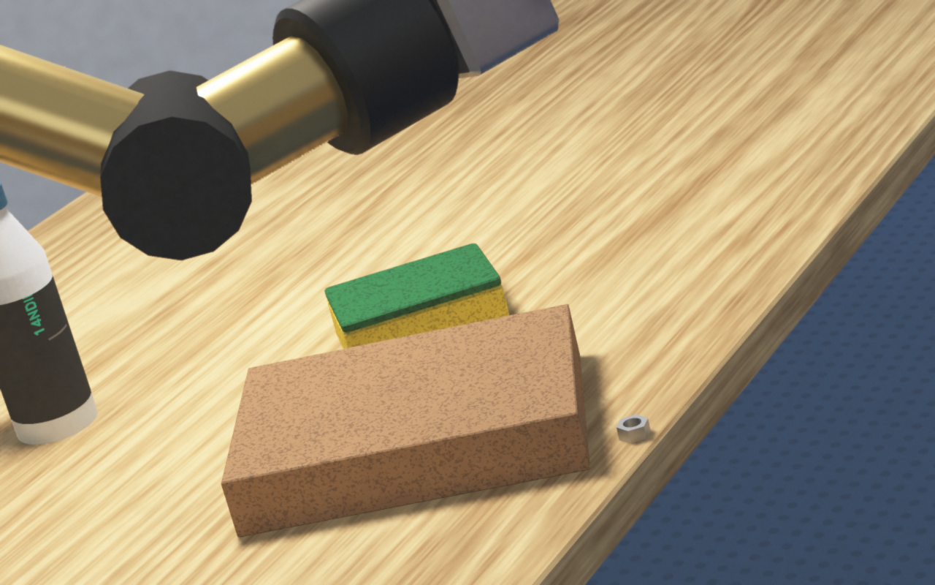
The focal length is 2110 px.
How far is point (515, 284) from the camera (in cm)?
140.3
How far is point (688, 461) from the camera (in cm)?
303.1
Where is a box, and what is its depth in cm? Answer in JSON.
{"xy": [407, 421], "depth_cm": 117.5}
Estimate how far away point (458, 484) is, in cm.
115.8
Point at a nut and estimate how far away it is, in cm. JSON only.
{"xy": [633, 428], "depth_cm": 116.7}
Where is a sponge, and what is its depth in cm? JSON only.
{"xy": [417, 297], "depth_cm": 133.2}
